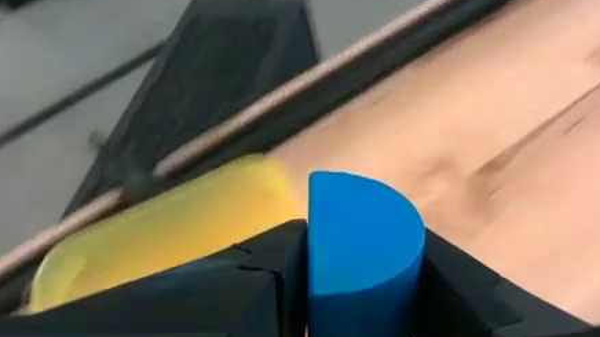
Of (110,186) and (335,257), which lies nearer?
(335,257)

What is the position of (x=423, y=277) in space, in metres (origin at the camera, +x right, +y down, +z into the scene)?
(0.023, 0.020, 0.082)

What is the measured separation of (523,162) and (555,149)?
22mm

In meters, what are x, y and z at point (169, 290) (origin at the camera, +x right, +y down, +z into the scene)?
(-0.018, 0.017, 0.062)

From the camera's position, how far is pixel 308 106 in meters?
0.311

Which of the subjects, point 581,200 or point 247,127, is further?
point 247,127

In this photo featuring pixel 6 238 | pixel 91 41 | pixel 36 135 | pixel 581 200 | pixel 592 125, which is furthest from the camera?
pixel 91 41

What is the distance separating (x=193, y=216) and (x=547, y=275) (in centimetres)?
18.6

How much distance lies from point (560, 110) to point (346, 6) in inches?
61.48

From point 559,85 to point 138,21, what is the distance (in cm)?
195.7

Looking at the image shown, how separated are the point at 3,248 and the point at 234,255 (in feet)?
5.621

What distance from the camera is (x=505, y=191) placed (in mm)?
257

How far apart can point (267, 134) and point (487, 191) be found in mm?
147

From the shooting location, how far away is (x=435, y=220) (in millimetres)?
257

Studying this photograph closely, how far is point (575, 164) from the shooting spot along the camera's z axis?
0.256 meters

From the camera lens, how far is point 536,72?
0.298 meters

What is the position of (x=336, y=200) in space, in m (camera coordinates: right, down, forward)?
(0.008, 0.007, 0.096)

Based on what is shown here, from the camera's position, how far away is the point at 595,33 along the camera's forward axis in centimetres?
30.5

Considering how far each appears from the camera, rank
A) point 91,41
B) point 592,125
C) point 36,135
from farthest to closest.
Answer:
point 91,41, point 36,135, point 592,125

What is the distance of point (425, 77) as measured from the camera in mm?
316

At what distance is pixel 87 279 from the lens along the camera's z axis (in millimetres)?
235

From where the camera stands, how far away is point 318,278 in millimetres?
75
